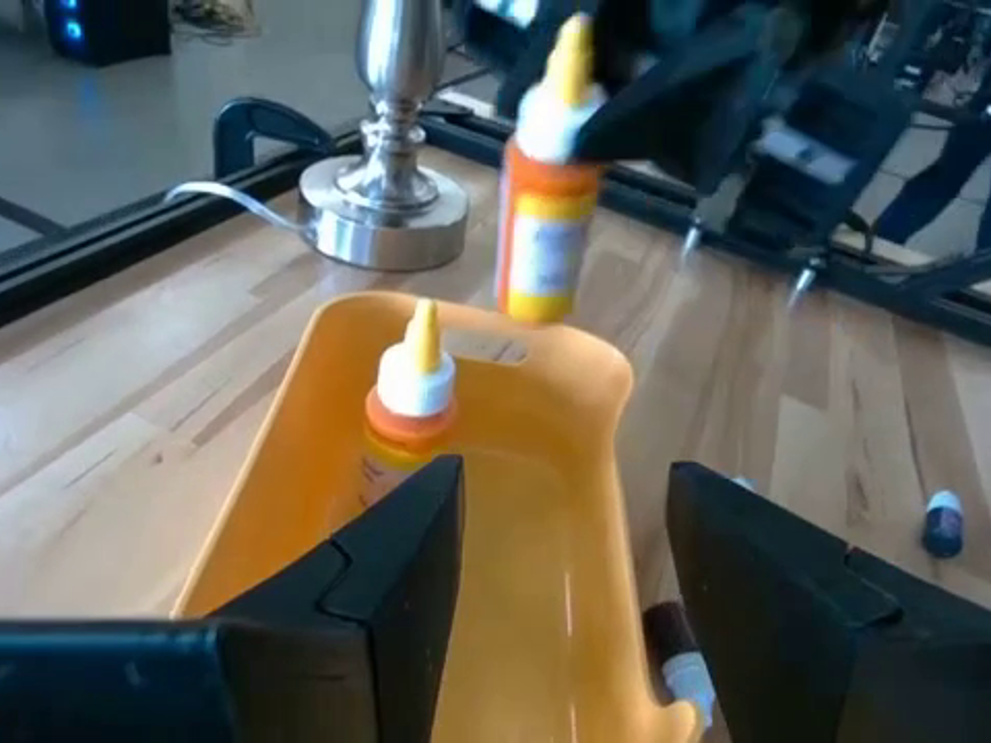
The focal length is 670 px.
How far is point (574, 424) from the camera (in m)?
0.330
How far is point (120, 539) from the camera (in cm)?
27.3
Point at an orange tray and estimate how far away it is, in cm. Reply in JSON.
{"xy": [544, 682], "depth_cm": 26.0}
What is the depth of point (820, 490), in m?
0.387
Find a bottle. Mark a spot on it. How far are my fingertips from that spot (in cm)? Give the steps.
Where the fingertips would meet: at (580, 493), depth: about 11.0 cm
Bottle: at (548, 184), depth: about 22.1 cm
Forward = object depth - fingertip depth = 22.1 - 11.0 = 11.1 cm
Right of the fingertips: about 0.0 cm
Down from the fingertips: about -8.3 cm
Straight-line distance = sqrt(forward^2 + right^2 + down^2) = sqrt(11.1^2 + 0.0^2 + (-8.3)^2) = 13.9 cm
